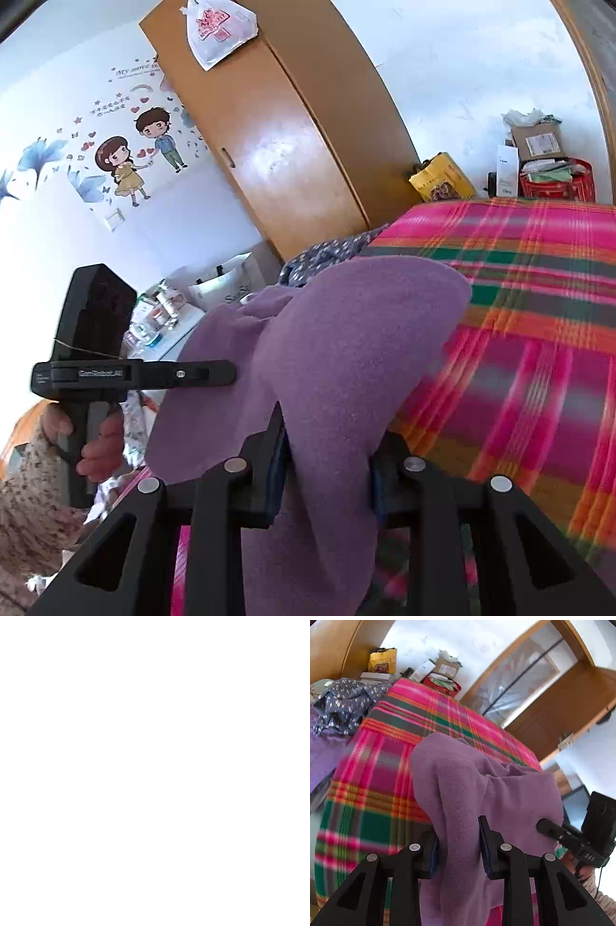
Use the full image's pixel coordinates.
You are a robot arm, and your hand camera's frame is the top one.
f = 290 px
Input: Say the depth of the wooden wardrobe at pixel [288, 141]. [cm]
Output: 96cm.
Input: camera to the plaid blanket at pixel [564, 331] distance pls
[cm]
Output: 17cm.
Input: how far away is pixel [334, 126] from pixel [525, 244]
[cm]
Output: 91cm.
